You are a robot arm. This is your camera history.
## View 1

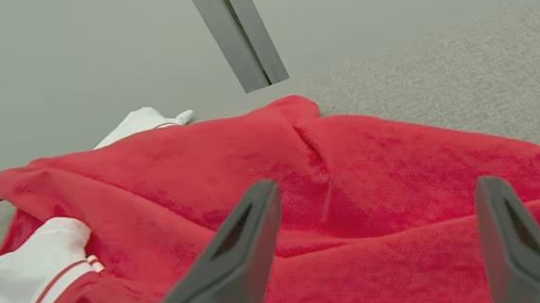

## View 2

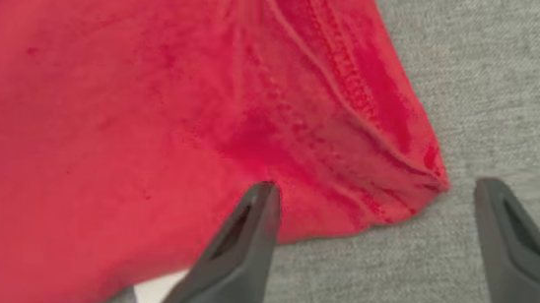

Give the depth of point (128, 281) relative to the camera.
12.8 cm.
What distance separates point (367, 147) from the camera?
11.2 cm.
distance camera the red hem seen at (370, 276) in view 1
19.5 cm.
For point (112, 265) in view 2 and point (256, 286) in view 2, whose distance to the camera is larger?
Point (112, 265) in view 2.
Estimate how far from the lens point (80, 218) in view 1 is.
33.4 cm.
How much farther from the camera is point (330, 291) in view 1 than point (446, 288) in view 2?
9.7 cm.
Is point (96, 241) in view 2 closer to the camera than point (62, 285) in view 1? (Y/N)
Y.
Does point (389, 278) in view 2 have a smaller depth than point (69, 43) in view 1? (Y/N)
Y.
